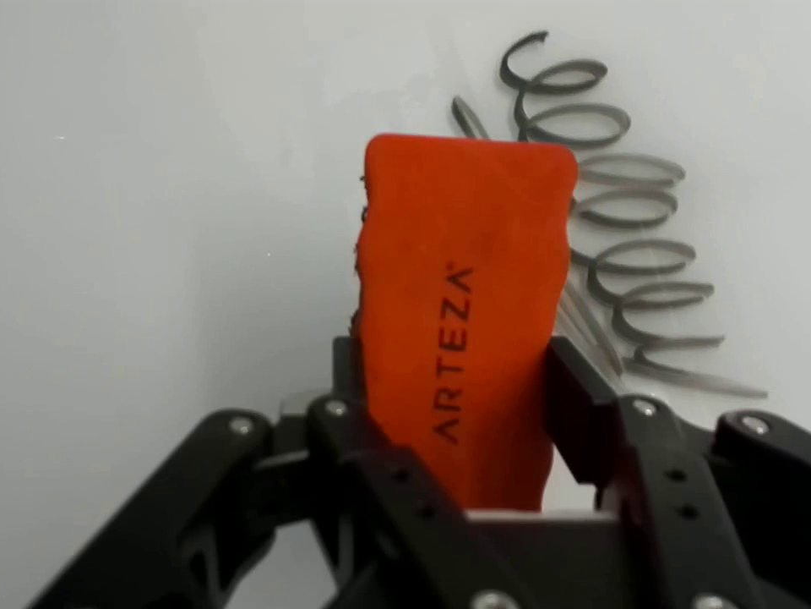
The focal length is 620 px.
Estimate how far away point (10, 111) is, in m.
0.388
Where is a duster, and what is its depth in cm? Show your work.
Location: (465, 212)
Edges: (359, 313), (552, 330)
Span in the image = √((552 - 359)² + (330 - 313)²) = 194 px
True span ≈ 4.9 cm
Distance = focal length · true span / span in the image = 620 · 4.9 / 194 = 15.7 cm
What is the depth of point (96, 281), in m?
0.343
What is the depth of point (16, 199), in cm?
37.2
